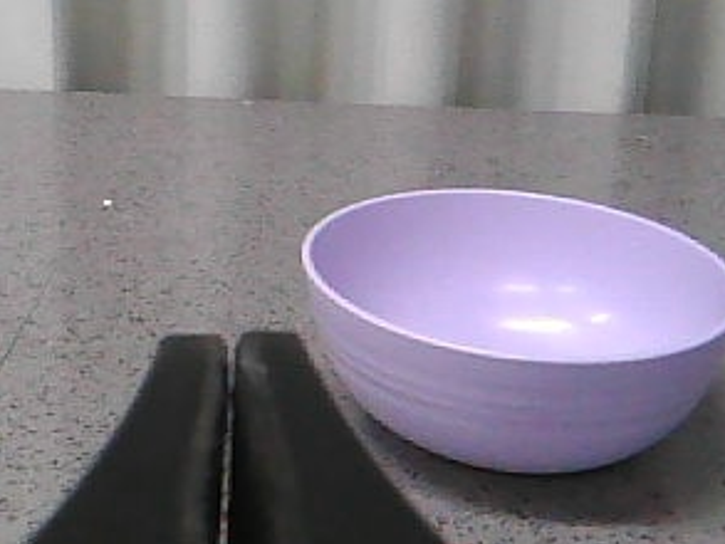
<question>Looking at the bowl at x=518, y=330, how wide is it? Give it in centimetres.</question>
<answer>My estimate is 11.6 centimetres.</answer>
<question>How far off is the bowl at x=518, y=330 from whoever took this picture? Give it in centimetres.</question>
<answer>It's about 43.5 centimetres away.</answer>
